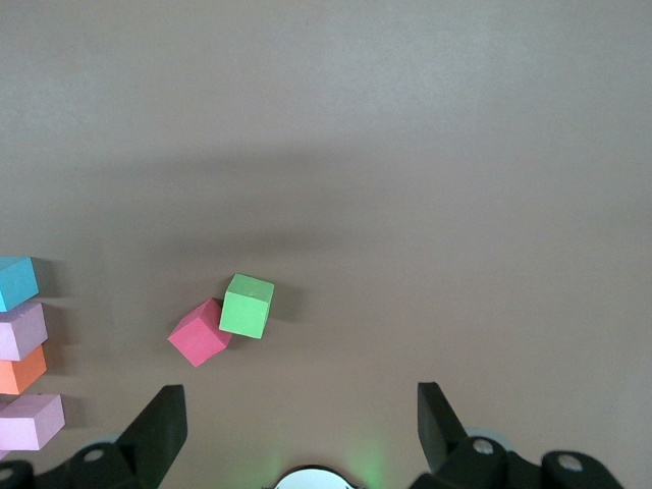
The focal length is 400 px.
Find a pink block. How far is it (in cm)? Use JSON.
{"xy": [198, 336], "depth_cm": 54.5}
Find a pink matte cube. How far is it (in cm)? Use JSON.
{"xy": [23, 331], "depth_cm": 56.6}
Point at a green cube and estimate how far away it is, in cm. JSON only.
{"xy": [248, 300], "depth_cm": 52.5}
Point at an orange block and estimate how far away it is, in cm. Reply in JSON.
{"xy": [18, 374], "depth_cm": 57.7}
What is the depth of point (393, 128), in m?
0.508
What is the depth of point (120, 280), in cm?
58.5
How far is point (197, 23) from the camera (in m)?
0.475
